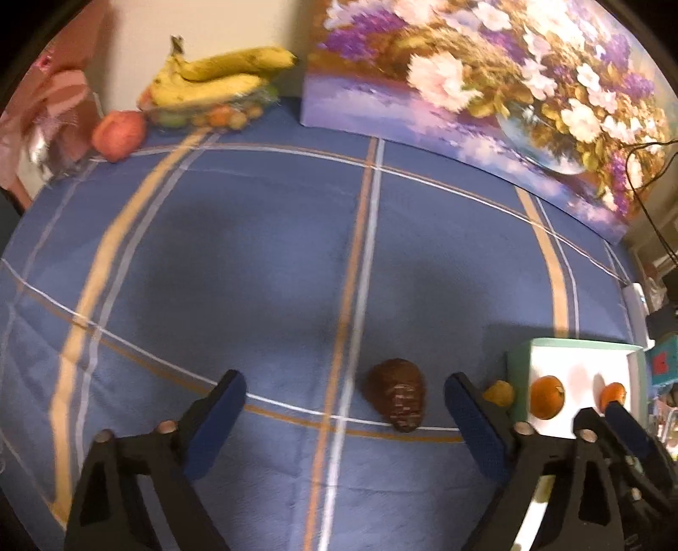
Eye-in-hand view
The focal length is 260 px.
Who is nearer to the camera, point column 319, row 203 or the dark brown fruit at column 397, row 393?
Answer:
The dark brown fruit at column 397, row 393
Depth of point column 382, row 249 from the viewer?
Answer:
Roughly 19.4 cm
So how far away from us is the small yellow fruit at column 499, row 391 in this picture?
Answer:
Roughly 14.3 cm
